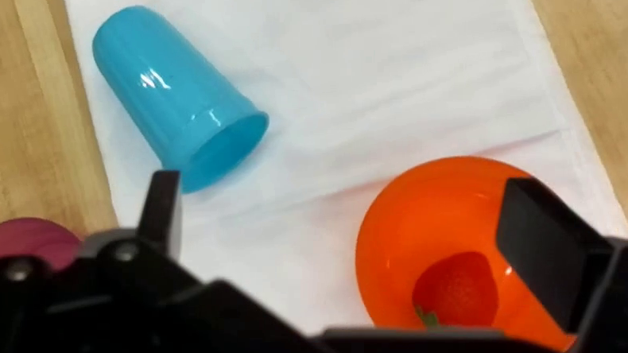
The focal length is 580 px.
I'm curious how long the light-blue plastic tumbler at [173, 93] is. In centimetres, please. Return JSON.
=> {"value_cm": 13.2}
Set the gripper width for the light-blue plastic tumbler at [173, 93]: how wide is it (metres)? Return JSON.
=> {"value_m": 0.062}
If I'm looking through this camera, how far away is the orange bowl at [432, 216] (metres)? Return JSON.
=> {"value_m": 0.345}
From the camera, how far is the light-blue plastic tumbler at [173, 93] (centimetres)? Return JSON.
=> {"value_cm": 35.7}
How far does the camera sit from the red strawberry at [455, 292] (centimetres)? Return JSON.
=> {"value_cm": 33.9}
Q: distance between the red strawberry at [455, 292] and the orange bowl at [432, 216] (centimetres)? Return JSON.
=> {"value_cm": 4.5}
